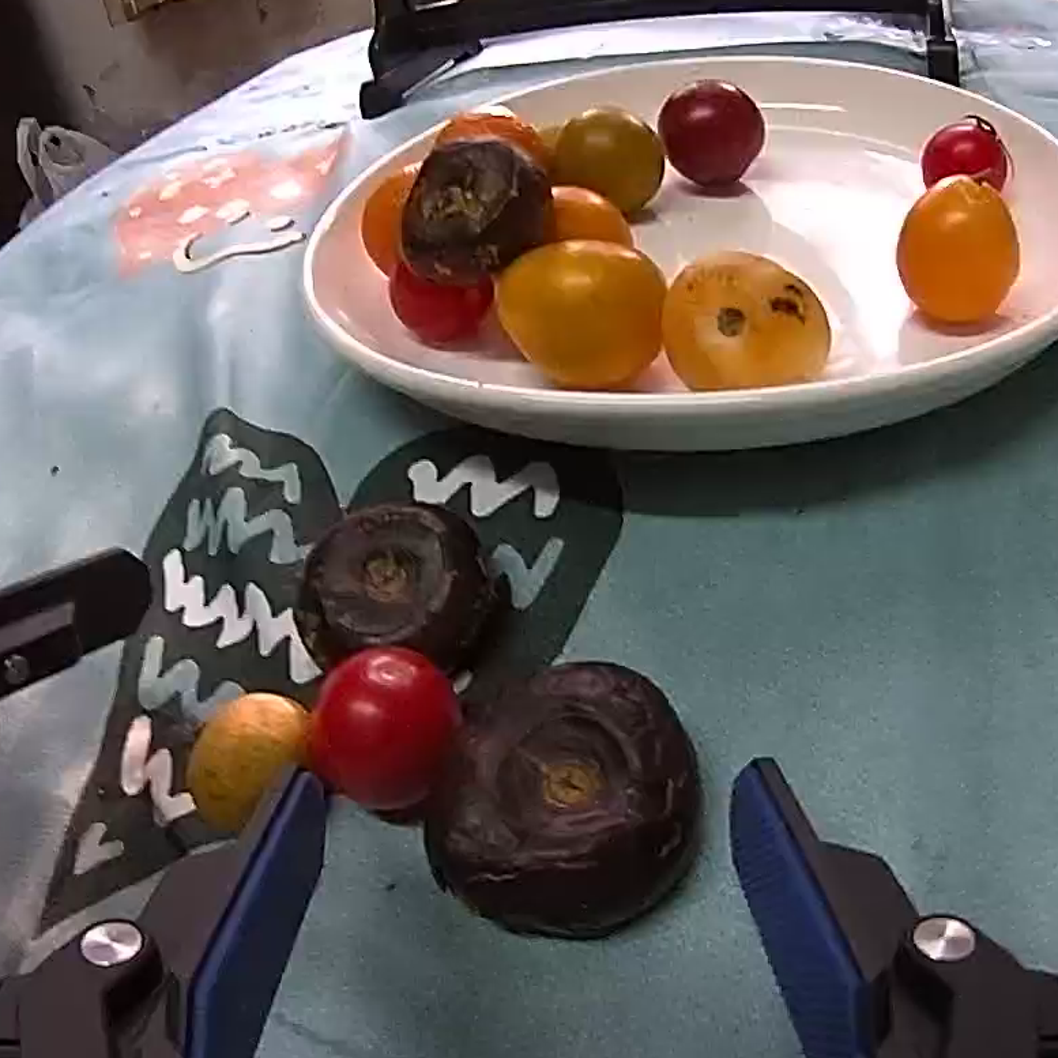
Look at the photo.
1. If the robot visits the spotted yellow tomato at (742,319) first and then the dark brown wrinkled round fruit at (395,580), which way does it travel between them, right or left?
left
2. If a grayscale depth render shows close things white and distant things black, which would be blacker, the dark red tomato at (708,131) or the larger dark brown flattened fruit at (565,813)?
the dark red tomato
3. Suppose the larger dark brown flattened fruit at (565,813) is centered in the frame; which way should the camera turn to center the spotted yellow tomato at (742,319) instead, right or left?
right
4. Suppose an object were set at the exact midpoint of the orange oval tomato at (956,245) and the dark red tomato at (708,131). Would it show up left of the orange oval tomato at (956,245) in the image?
yes
5. Under the rule 'ignore the larger dark brown flattened fruit at (565,813) unless it is the farther of it and the small red cherry tomato at (963,153) from the lens', is the larger dark brown flattened fruit at (565,813) ignored?
yes
6. If the wrist camera rolled 180 degrees about its lens axis, on which side of the dark brown wrinkled round fruit at (395,580) would the round yellow tomato at (583,312) appear, left or right?
left
